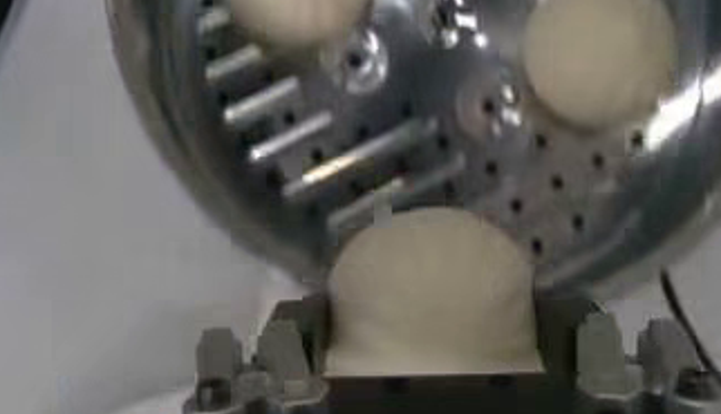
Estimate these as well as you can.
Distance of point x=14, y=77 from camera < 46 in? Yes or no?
yes
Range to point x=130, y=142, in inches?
20.3
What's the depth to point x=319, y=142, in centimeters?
37.0
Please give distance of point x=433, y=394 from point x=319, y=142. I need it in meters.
0.220
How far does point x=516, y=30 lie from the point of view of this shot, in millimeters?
370
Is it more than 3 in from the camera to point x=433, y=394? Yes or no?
yes
